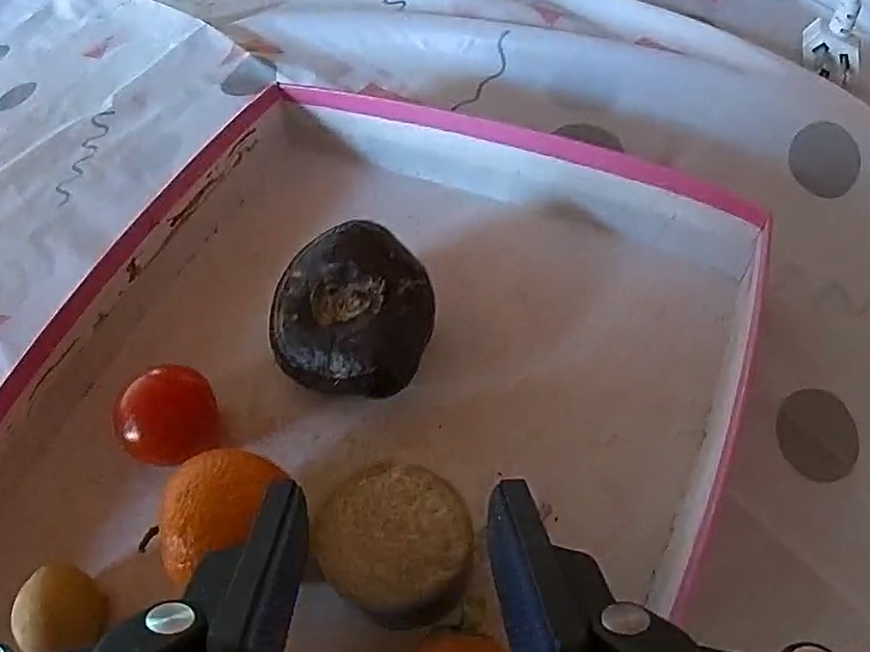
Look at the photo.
1. Before I do anything, I need to know how wide the dark round fruit located at column 354, row 297 is.
(1) 4.5 centimetres
(2) 2.3 centimetres
(1)
2. Tell me: the yellow fruit located at column 59, row 611 or the pink tray, which is nearer the camera?
(1) the pink tray
(2) the yellow fruit
(2)
